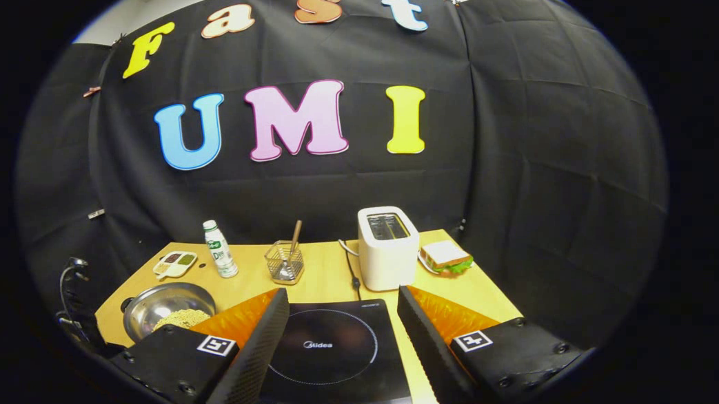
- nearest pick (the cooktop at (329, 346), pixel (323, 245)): The cooktop at (329, 346)
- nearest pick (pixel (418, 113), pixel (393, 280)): Pixel (393, 280)
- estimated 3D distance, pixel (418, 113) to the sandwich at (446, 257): 634 millimetres
